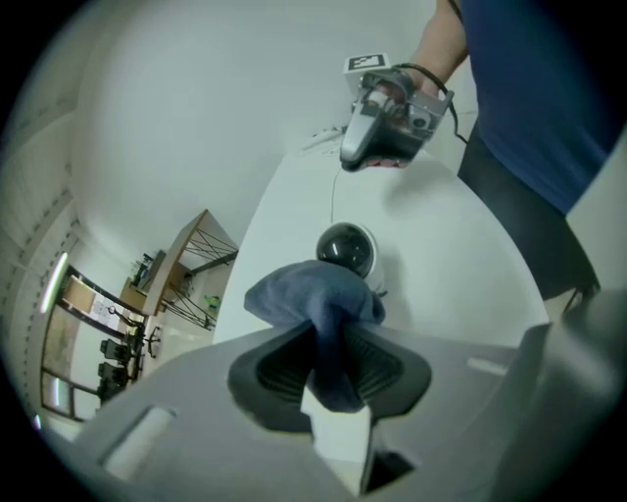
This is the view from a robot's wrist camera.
> Tell me if the point at column 262, row 337 is nearer to the camera than 4.3 cm.
No.
> between the point at column 254, row 177 and the point at column 295, row 175 which is further from camera
The point at column 254, row 177.
> Straight-line distance, the point at column 254, row 177 to the point at column 364, row 221 in cm?
105.0 cm.
> Taking depth into account, what's the distance between the point at column 200, row 270 and the point at column 262, row 337 in cm?
272.2 cm.
> How far does the point at column 364, row 221 lie from the point of view of this shot in cm?
26.8 cm.
> Let me know the depth of the point at column 261, row 181. (Unit: cm)
102.9 cm.
> Work out how far the point at column 302, row 302 is from the camera's viewpoint. (Unit: cm)
9.5 cm.
